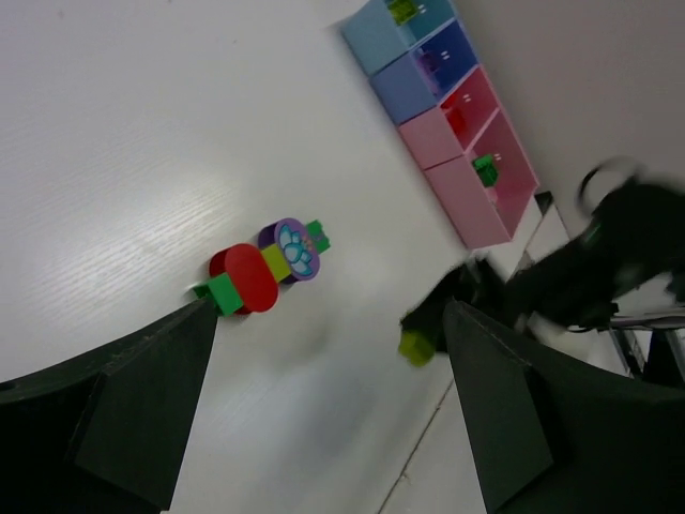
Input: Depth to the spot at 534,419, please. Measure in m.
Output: Maybe 0.081 m.
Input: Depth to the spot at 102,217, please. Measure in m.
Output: Maybe 0.319 m.
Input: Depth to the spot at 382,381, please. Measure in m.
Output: Maybe 0.484 m.
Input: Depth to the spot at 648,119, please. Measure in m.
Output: Maybe 0.739 m.
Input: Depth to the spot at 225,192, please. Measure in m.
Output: Maybe 0.393 m.
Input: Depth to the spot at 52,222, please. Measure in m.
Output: Maybe 0.297 m.
